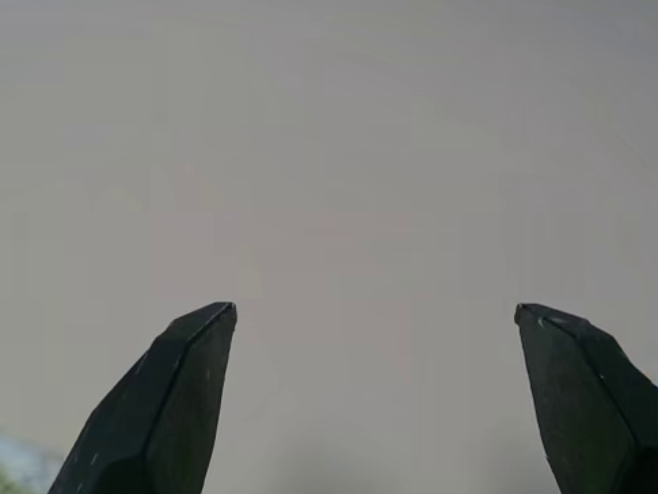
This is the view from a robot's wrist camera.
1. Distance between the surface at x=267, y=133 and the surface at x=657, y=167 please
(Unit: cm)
29.0 centimetres
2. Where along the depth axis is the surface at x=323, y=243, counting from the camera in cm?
30.4 centimetres
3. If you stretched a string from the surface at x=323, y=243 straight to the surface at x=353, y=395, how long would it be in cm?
9.9 centimetres
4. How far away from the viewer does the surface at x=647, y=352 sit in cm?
26.8 centimetres
